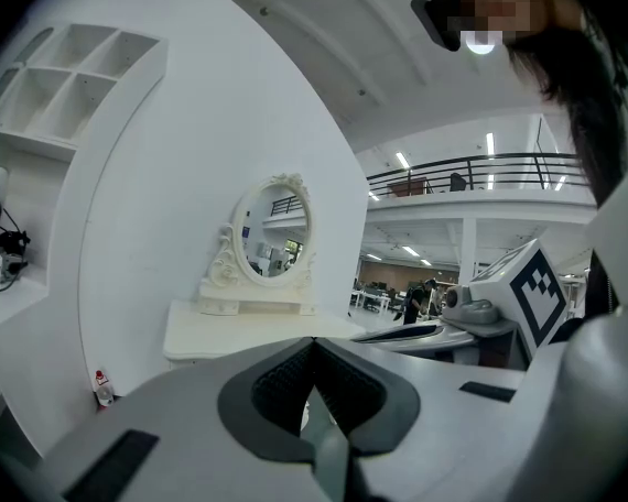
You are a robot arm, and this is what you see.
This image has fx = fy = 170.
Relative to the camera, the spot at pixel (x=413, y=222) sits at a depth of 3.29 metres.
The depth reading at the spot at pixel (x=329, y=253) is 1.29 metres.
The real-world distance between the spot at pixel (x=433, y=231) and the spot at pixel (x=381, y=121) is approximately 3.41 metres.
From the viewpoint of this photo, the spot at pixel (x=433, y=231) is 3.43 metres away.
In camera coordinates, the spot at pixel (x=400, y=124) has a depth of 3.71 metres.
